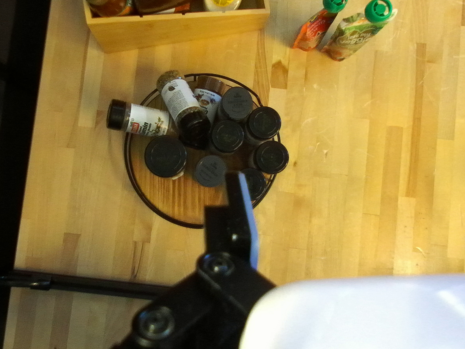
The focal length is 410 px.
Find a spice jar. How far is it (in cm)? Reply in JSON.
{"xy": [187, 112], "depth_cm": 57.1}
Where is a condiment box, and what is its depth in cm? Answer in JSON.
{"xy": [124, 32], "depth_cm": 62.3}
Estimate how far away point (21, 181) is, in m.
0.81
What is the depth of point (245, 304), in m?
0.09
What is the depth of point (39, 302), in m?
0.67
